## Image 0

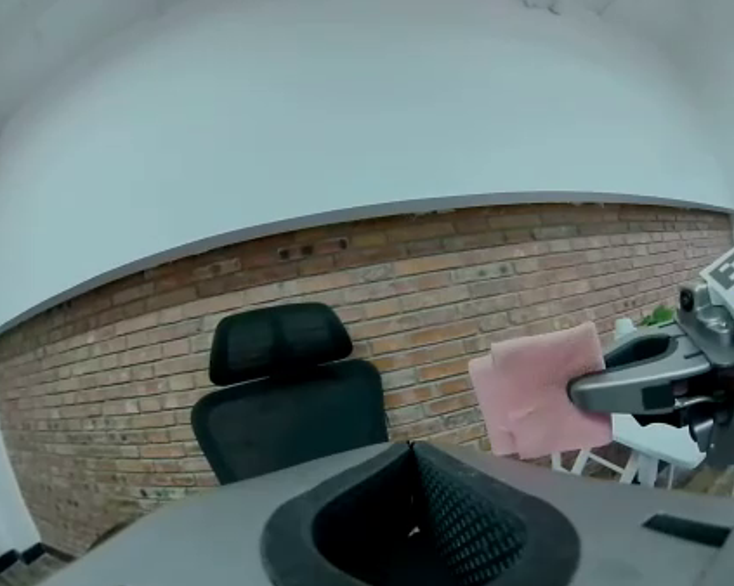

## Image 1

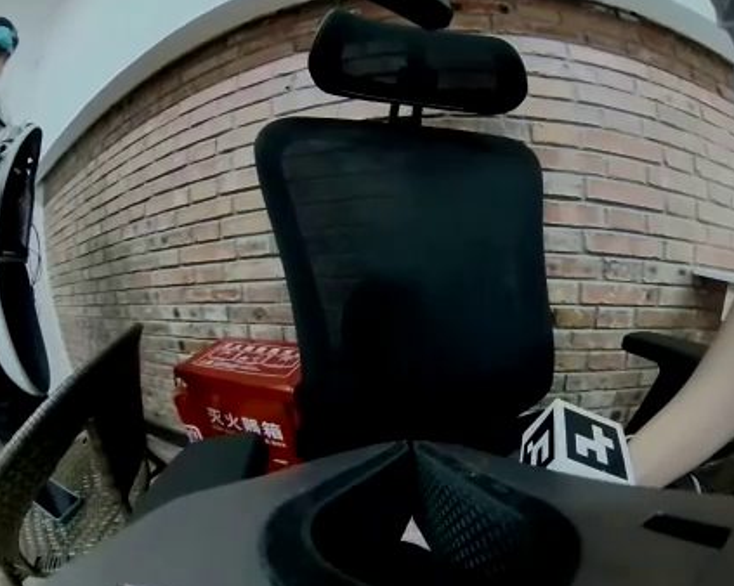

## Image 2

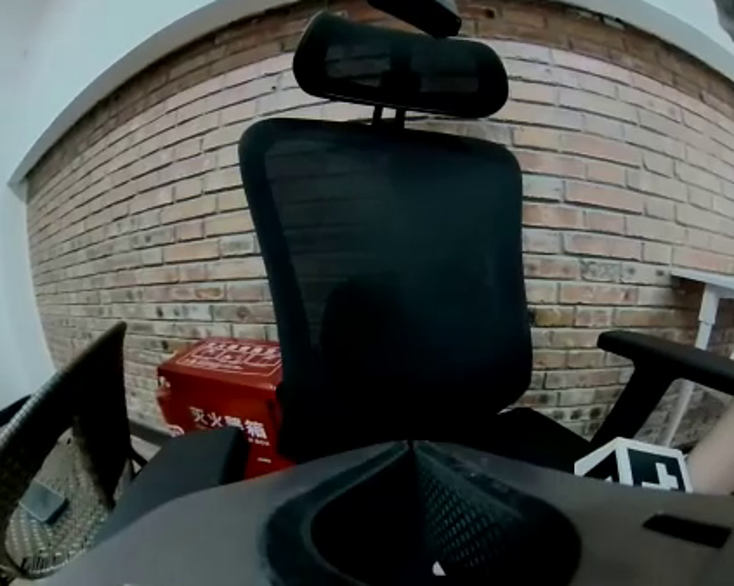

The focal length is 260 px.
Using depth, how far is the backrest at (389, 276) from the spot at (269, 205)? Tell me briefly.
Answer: ~22 cm
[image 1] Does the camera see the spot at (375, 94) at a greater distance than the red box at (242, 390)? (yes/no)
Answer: no
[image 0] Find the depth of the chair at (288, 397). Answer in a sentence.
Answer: The camera is 71 cm from the chair at (288, 397).
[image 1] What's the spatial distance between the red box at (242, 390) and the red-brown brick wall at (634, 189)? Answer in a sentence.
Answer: It's about 104 cm.
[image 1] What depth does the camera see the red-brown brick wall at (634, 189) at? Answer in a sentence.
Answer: That's 42 cm.
